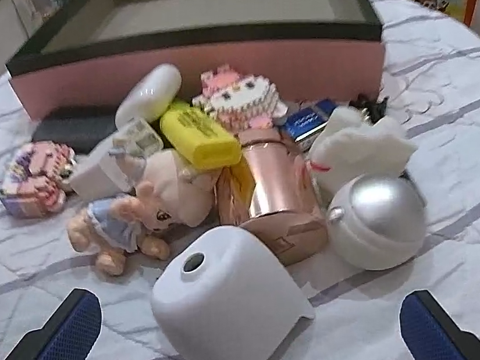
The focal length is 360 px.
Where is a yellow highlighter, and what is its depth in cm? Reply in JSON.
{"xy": [195, 136], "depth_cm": 15.1}
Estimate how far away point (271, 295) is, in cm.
12.4
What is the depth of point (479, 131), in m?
0.21
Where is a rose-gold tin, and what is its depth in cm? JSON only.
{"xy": [266, 196], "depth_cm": 14.9}
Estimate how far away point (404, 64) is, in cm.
25.9
